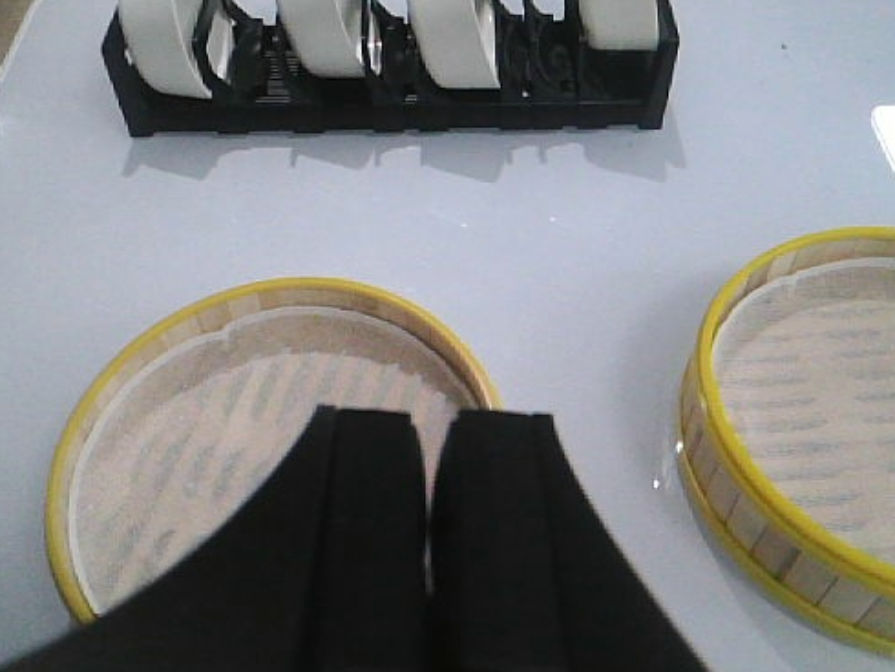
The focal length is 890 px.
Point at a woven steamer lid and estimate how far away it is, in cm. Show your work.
Location: (846, 419)
Endpoints: (848, 231), (848, 638)
Size in the image = 638 - 231 = 407 px
Real size ≈ 22.1 cm
Depth = focal length * real size / size in the image = 890 * 22.1 / 407 = 48.3 cm
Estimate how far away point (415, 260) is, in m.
0.599
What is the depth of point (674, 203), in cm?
62.6
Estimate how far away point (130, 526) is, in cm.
45.2
